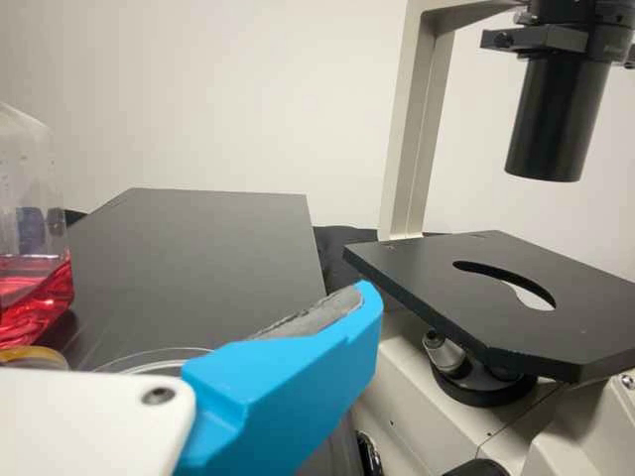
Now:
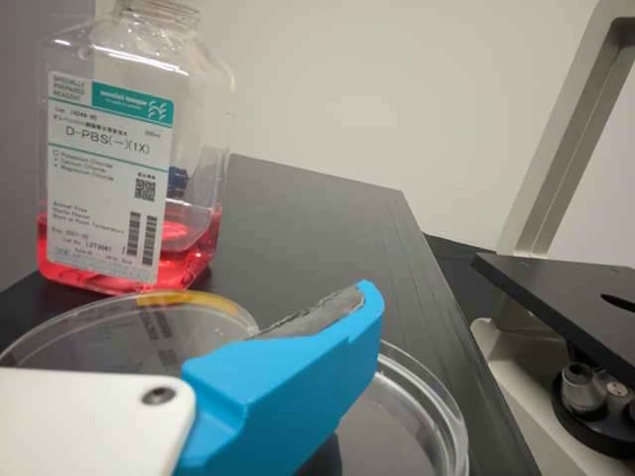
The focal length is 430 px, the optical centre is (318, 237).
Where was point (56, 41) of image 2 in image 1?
out of view
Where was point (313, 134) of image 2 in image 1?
[226, 149]
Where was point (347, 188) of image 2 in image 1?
[248, 201]
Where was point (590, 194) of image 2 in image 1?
[495, 162]
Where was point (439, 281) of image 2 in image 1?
[315, 277]
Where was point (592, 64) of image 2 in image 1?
[415, 56]
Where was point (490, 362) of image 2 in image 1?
[382, 341]
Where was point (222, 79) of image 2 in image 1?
[23, 134]
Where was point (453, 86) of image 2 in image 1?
[351, 83]
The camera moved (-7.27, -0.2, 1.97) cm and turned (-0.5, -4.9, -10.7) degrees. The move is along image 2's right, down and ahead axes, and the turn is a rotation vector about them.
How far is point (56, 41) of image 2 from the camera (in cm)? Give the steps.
In image 1: out of view, so can't triangulate
Estimated depth ≈ 18.3 cm
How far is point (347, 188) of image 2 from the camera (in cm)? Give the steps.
In image 1: (248, 201)
Lens distortion: small
Without the rotation = (248, 201) rotated by (0.5, 4.9, 10.7) degrees = (293, 189)
Parallax in x = 293 − 347 = -54 px
Pixels from centre = 293 − 318 = -25 px
Depth = (focal length × move right − pixels from centre × move ahead) / parallax = (430 × (-7.27) − (-25) × 1.97) / (-54) = (-3126.1 − (-49.25)) / (-54) = -3076.85 / (-54) = 57.0 cm
